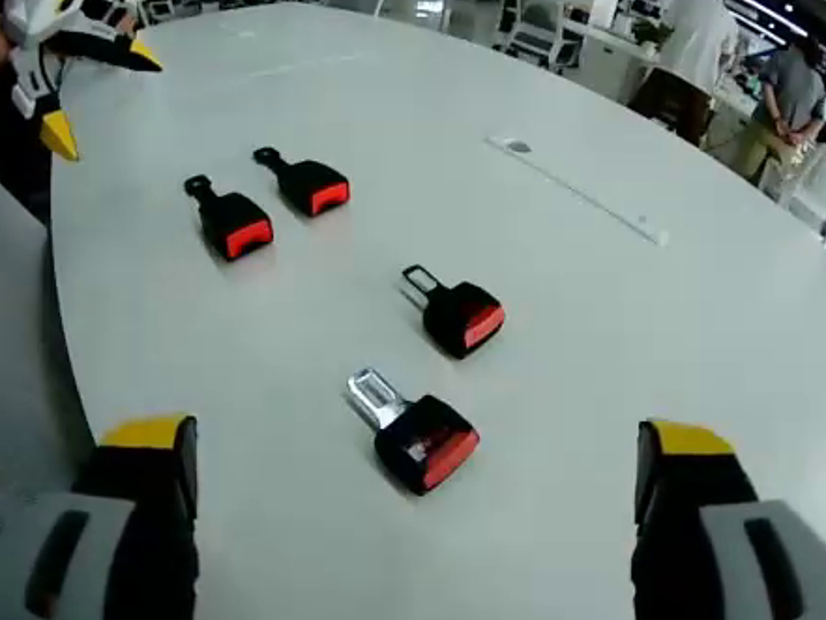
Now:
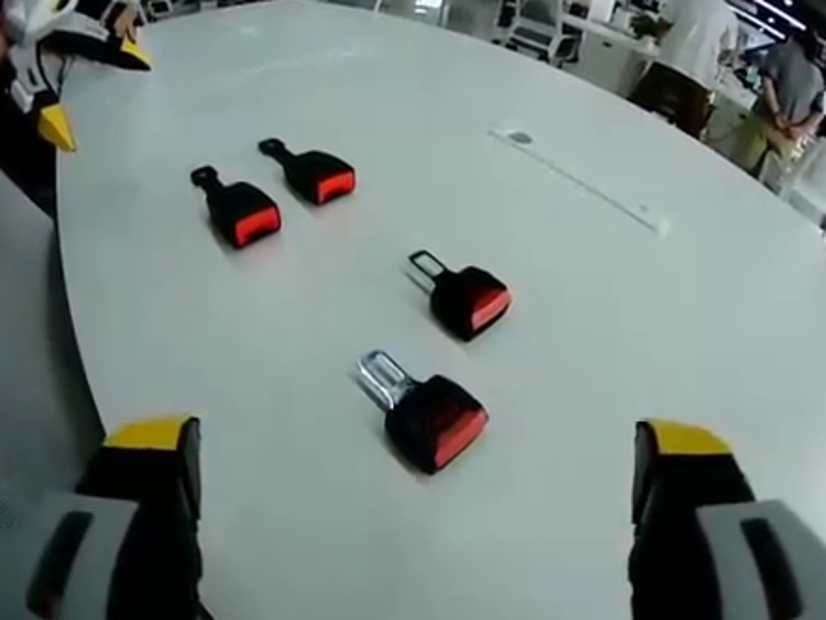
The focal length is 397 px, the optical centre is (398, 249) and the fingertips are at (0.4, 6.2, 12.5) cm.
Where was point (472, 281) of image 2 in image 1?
[466, 298]
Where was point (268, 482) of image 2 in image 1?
[258, 499]
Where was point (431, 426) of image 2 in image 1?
[421, 446]
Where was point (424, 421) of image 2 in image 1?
[414, 441]
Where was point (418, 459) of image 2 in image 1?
[408, 480]
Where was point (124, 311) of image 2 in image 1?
[116, 322]
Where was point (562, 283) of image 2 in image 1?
[558, 297]
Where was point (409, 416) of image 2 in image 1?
[399, 437]
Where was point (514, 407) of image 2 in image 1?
[506, 424]
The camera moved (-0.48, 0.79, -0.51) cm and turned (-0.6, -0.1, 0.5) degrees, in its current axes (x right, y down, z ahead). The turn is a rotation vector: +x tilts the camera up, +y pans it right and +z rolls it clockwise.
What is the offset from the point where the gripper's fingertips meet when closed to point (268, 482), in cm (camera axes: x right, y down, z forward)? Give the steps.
Match in image 1: (258, 499)
Lens distortion: too large to triangulate
Depth by eye ≈ 19.4 cm
Right of the camera ≈ -7.5 cm
Down from the camera ≈ 13.6 cm
Offset = (right, down, depth) - fingertips = (-7.5, 13.6, 19.4) - (0.4, 6.2, 12.5) = (-7.9, 7.4, 6.9) cm
Between the fingers? no
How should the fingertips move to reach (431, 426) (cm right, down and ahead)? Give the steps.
Match in image 1: (421, 446)
Lens distortion: too large to triangulate
Depth by eye ≈ 20.8 cm
Right of the camera ≈ 1.9 cm
Down from the camera ≈ 10.0 cm
Offset = (right, down, depth) - fingertips = (1.9, 10.0, 20.8) - (0.4, 6.2, 12.5) = (1.5, 3.8, 8.3) cm
Between the fingers? no
